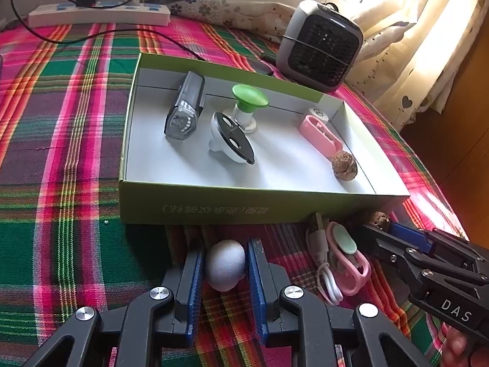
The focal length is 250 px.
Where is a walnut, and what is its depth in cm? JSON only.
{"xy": [344, 165], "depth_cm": 20.0}
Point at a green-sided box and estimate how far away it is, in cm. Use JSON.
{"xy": [257, 211], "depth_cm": 13.7}
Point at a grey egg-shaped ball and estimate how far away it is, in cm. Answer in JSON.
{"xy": [225, 265], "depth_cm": 10.7}
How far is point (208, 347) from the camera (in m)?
0.099
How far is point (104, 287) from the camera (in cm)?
10.1
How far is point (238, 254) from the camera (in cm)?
11.2
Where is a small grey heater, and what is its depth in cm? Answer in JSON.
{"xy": [321, 43], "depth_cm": 30.0}
